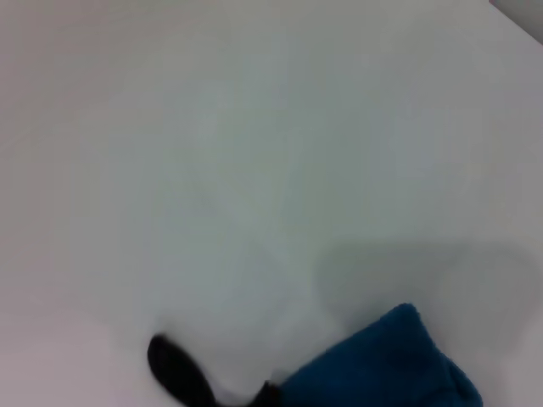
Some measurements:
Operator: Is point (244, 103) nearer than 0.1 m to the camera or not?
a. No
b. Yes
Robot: a
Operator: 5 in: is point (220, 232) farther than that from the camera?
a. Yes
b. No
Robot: a
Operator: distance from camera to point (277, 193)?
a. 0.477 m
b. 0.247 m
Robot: b
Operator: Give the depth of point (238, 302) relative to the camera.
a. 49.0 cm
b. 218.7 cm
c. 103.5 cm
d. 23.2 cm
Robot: d
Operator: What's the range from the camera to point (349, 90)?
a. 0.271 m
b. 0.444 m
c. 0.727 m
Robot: a
